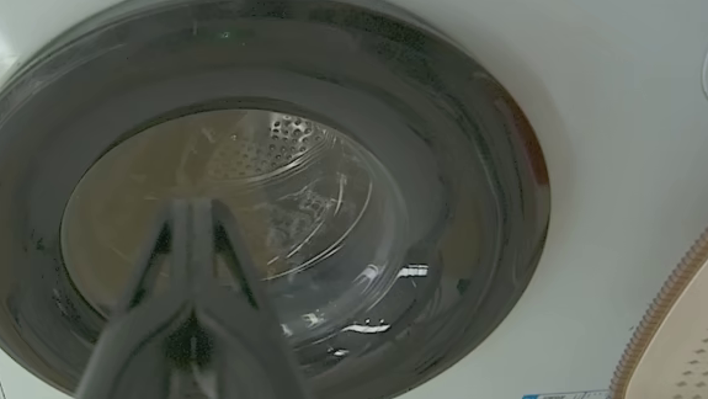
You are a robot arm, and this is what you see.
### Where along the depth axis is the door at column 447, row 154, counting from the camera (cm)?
Approx. 48.0 centimetres

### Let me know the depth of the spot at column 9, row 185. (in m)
Approx. 0.402 metres

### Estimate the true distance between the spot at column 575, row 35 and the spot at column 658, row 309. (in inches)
Approx. 9.2 inches

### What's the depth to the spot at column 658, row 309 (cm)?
Approx. 55.8 centimetres

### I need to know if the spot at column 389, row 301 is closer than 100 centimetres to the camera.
Yep

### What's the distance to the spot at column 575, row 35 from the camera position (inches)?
Approx. 18.7 inches

